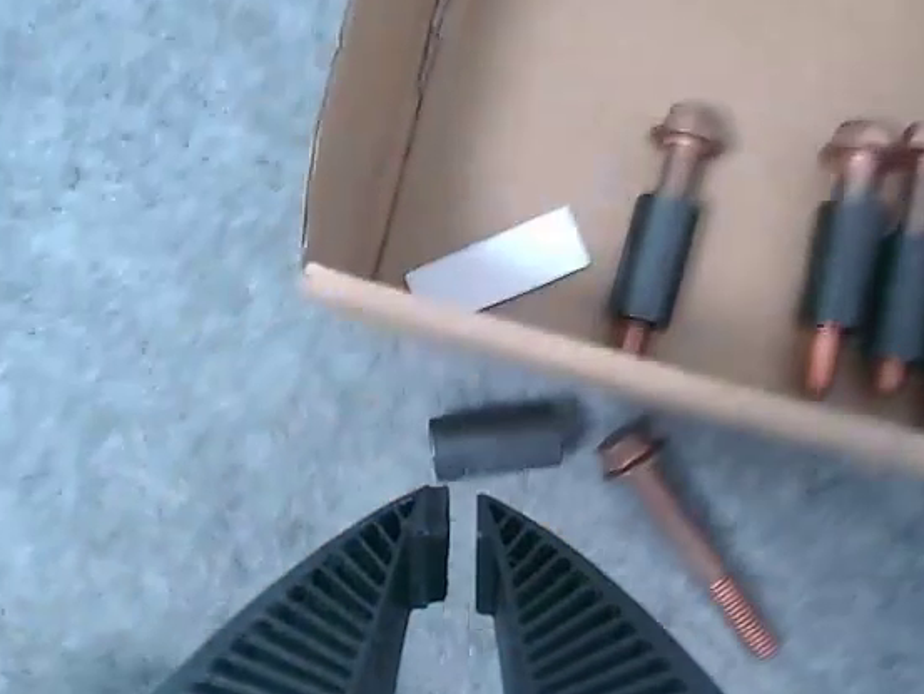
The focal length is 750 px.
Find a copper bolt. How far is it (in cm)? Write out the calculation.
Position in the image: (627, 454)
Opposite edges: (611, 435), (759, 613)
Size in pixels = √((759 - 611)² + (613 - 435)²) = 231 px
True size ≈ 6.4 cm
Depth = focal length × true size / size in pixels = 750 × 6.4 / 231 = 20.8 cm
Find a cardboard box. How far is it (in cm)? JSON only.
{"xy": [487, 107], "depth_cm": 21.6}
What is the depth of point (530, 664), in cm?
9.3
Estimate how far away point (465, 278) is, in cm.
21.3
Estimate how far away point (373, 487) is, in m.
0.21
